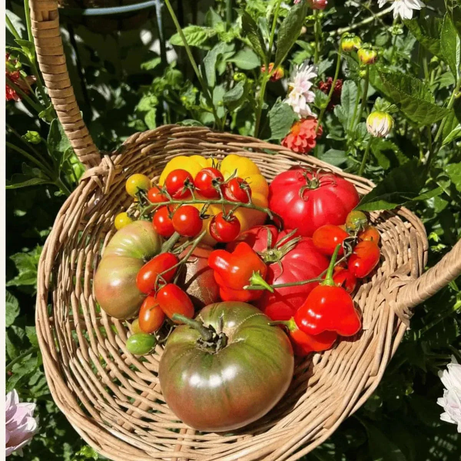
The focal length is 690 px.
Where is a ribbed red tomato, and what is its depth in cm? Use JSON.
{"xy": [284, 267], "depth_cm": 61.0}
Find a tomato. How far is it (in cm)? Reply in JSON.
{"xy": [226, 368], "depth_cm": 53.2}
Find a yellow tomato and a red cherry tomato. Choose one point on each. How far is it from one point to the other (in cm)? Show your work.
Yellow tomato: at (226, 171), depth ≈ 65.8 cm
Red cherry tomato: at (154, 271), depth ≈ 58.3 cm
Difference in the image plane ≈ 10.9 cm
Depth difference = 65.8 - 58.3 = 7.5 cm
Distance = sqrt(difference in the image plane^2 + depth difference^2) = sqrt(10.9^2 + 7.5^2) = 13.2 cm
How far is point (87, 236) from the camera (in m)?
0.66
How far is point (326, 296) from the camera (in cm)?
55.7
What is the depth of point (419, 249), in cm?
58.0
